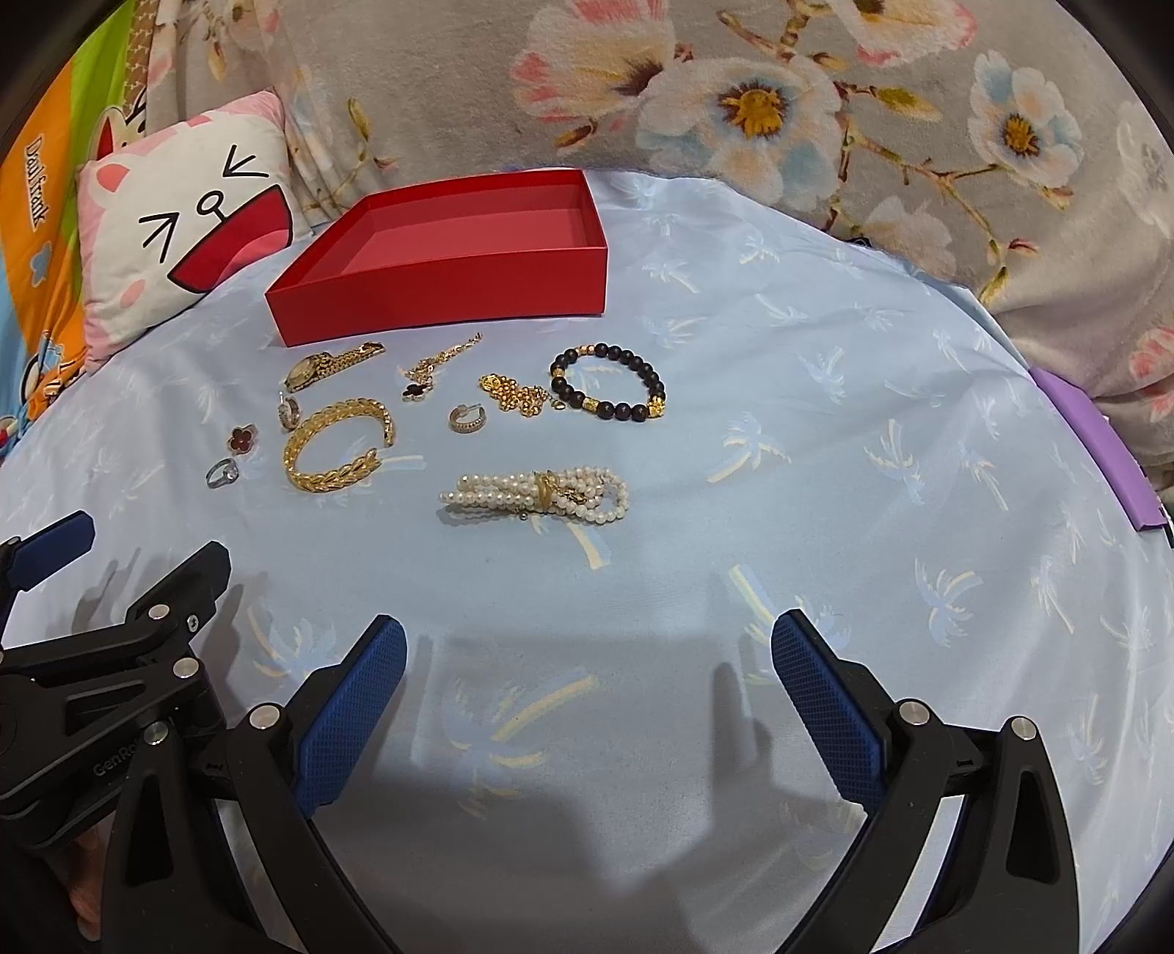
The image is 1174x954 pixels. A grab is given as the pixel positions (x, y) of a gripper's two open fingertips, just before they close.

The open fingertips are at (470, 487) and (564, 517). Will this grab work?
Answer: No

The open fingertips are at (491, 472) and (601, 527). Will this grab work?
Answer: No

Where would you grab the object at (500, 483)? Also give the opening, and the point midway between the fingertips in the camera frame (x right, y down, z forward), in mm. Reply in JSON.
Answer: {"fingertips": [[537, 453], [550, 553]], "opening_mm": 52, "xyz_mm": [-18, 2, 173]}

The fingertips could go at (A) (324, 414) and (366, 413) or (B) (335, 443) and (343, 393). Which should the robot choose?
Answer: B

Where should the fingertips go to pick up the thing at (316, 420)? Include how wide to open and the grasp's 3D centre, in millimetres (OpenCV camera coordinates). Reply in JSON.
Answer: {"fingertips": [[338, 439], [356, 390]], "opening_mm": 43, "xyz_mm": [-127, -42, 211]}

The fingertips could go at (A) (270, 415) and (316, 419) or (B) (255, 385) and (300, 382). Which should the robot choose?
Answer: A

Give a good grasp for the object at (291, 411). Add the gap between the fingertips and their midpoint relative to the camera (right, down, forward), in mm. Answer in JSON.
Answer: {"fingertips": [[271, 420], [311, 415]], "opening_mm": 28, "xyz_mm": [-162, -41, 206]}

